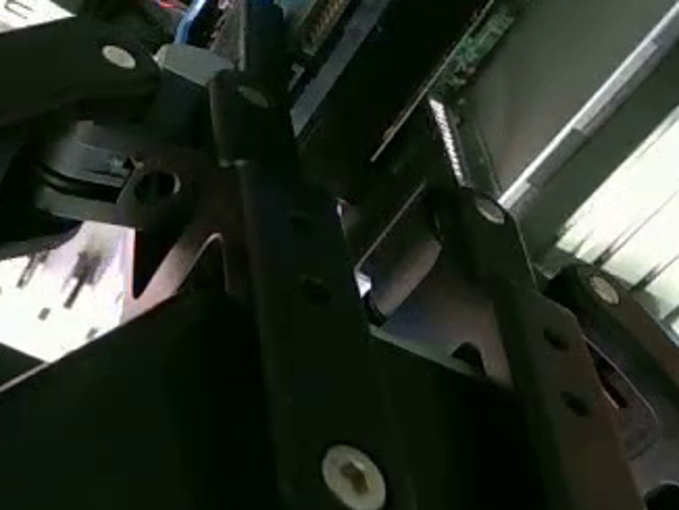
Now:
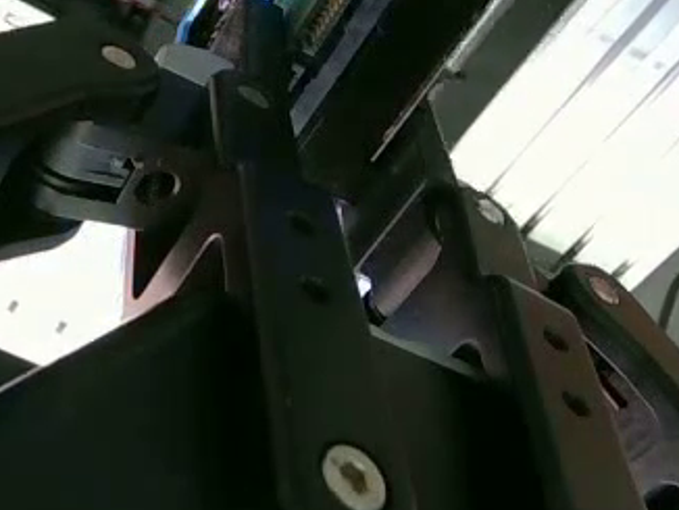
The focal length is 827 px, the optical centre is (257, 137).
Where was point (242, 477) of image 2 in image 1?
on the gripper
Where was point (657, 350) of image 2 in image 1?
on the gripper
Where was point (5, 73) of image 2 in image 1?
on the gripper
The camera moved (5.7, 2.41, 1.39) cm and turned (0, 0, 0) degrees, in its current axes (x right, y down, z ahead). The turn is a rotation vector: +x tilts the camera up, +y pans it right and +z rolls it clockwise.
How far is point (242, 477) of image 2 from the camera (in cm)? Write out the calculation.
Match in image 1: it moves with the camera, so can't triangulate
Depth ≈ 6.8 cm
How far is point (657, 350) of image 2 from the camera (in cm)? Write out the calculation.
Match in image 1: it moves with the camera, so can't triangulate
Depth ≈ 10.9 cm
